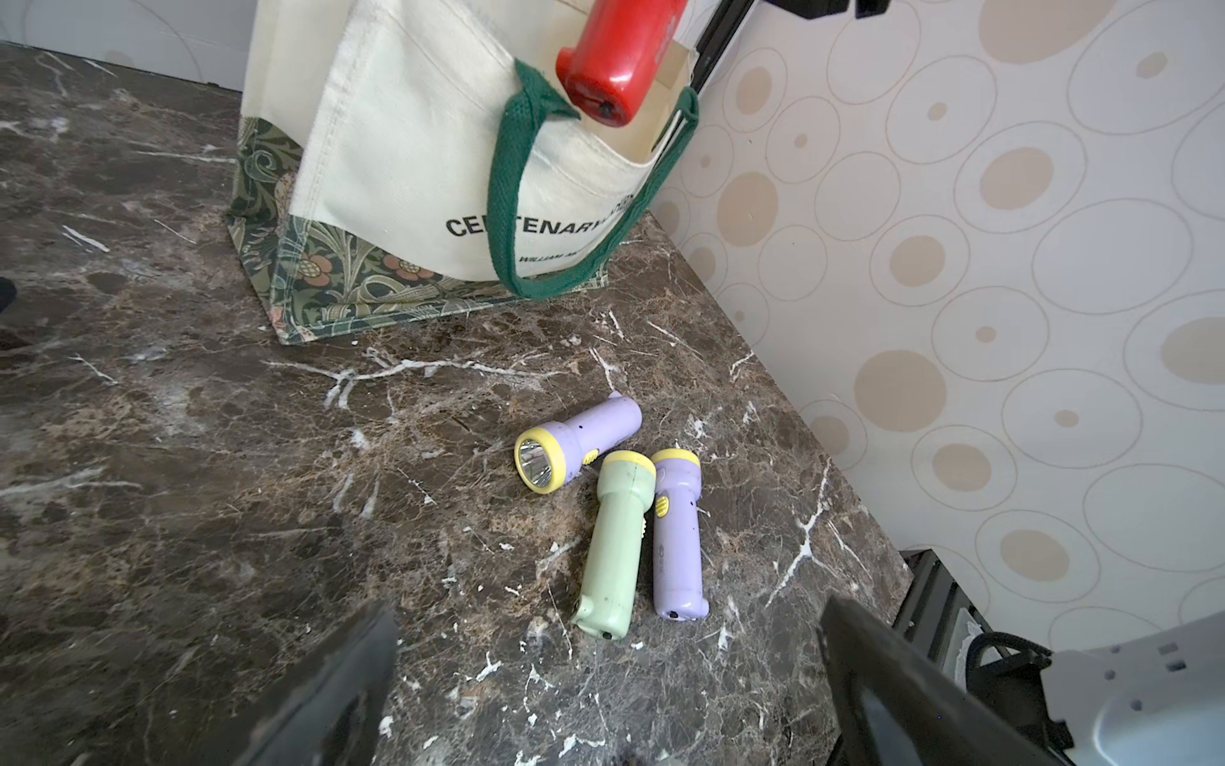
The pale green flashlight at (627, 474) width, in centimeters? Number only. 3.6
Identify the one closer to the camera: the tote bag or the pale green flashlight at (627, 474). tote bag
